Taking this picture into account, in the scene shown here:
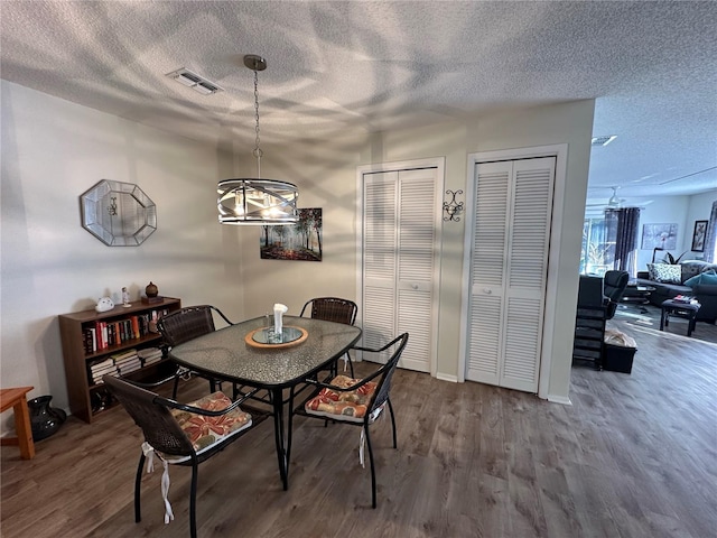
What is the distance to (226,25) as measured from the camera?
1.54m

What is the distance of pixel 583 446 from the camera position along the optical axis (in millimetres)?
2119

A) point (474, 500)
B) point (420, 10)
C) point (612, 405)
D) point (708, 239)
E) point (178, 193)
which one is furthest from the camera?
point (708, 239)

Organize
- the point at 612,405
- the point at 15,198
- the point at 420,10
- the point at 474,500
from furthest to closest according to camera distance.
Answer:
the point at 612,405, the point at 15,198, the point at 474,500, the point at 420,10

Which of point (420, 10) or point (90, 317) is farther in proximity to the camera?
point (90, 317)

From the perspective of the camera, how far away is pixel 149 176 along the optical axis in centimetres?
301

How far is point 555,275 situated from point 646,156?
3.01 meters

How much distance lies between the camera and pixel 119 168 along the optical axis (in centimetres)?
276

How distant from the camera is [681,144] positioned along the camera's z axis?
3.47 metres

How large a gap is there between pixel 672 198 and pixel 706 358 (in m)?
5.65

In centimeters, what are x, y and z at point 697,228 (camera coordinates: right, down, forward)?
(770, -93, 677)

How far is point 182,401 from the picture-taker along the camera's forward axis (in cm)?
264

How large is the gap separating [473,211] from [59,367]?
12.4 ft

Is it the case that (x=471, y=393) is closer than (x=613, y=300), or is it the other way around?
(x=471, y=393)

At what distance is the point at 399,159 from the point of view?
3092mm

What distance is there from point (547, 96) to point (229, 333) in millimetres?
3069

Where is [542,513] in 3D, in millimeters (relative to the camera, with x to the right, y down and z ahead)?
(995, 1322, 1609)

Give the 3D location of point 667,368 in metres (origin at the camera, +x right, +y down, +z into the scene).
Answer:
(3.52, 1.13, 3.40)

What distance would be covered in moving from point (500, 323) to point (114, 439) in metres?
3.30

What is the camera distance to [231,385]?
296cm

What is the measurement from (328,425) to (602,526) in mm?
1724

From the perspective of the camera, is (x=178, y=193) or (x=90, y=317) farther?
(x=178, y=193)

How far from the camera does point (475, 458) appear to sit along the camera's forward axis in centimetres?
200
